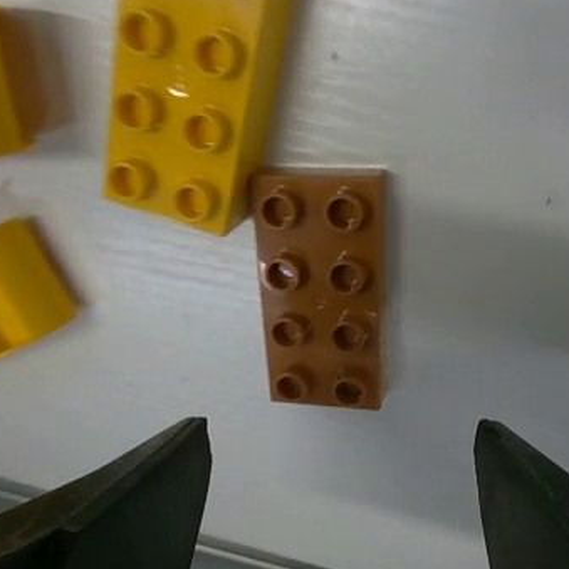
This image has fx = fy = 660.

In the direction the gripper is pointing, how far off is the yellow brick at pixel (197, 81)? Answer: 5.3 centimeters.
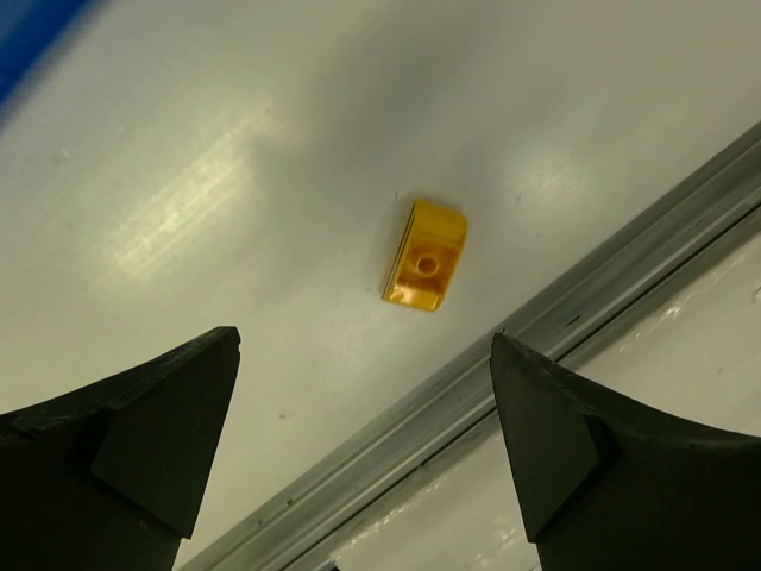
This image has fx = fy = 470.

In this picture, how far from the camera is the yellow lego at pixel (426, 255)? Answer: 26.1 centimeters.
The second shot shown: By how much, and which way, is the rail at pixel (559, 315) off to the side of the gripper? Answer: Right: 12.5 centimeters.
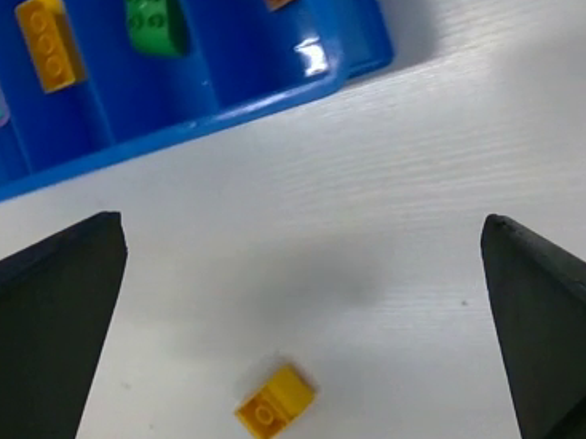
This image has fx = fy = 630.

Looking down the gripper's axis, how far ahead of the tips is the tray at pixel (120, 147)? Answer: 14.4 centimeters.
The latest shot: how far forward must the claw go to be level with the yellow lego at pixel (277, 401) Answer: 6.4 centimeters.
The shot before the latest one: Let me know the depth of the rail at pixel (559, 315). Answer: 31.2 centimeters.
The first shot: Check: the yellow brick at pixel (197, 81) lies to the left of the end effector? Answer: Yes.
